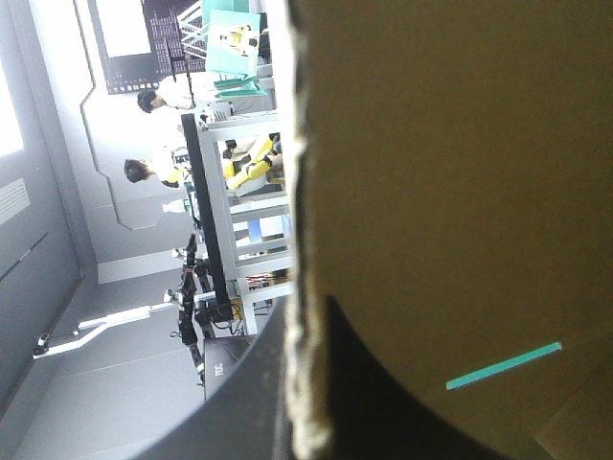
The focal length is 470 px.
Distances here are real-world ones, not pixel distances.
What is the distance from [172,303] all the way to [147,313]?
1.040 feet

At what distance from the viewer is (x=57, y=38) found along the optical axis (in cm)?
516.2

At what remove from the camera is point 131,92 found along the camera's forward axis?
5.370m

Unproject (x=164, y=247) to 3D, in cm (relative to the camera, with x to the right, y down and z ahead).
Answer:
(-166.5, 50.1, 570.8)

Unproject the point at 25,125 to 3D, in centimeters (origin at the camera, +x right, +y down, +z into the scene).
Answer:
(-286.1, -83.8, 493.9)

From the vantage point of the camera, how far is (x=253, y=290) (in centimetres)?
205.6

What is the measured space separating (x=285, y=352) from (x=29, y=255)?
5.072 meters

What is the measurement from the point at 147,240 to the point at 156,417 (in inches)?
109.72

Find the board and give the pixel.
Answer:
(451, 172)

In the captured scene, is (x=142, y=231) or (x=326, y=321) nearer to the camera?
(x=326, y=321)

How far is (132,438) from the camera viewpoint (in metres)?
3.074

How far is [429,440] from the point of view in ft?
0.201

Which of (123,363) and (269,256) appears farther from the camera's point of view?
(123,363)

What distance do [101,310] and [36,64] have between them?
2.703 m

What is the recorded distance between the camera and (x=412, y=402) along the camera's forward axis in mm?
73

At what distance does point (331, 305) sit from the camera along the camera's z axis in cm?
11.0

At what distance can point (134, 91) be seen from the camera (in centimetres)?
537.6

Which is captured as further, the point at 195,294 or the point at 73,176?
the point at 73,176
